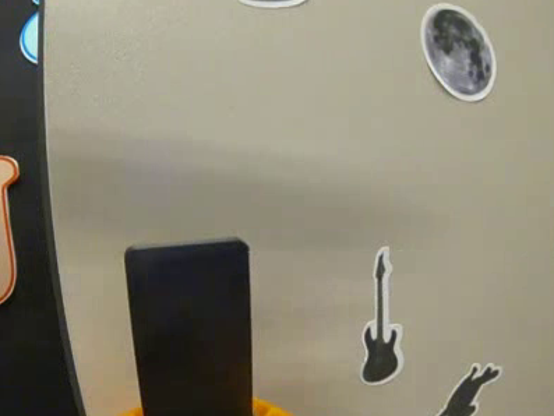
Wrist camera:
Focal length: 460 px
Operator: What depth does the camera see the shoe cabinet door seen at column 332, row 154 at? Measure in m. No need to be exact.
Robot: 0.17 m.
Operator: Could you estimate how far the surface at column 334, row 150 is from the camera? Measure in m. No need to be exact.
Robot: Approximately 0.17 m.
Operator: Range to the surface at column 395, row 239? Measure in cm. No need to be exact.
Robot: 18 cm, roughly.
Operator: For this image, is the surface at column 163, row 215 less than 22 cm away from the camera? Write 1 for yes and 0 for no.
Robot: 1
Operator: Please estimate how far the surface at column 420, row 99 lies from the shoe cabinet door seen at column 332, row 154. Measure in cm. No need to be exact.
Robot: They're about 5 cm apart.
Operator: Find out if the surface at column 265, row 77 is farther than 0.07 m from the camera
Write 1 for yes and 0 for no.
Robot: 1
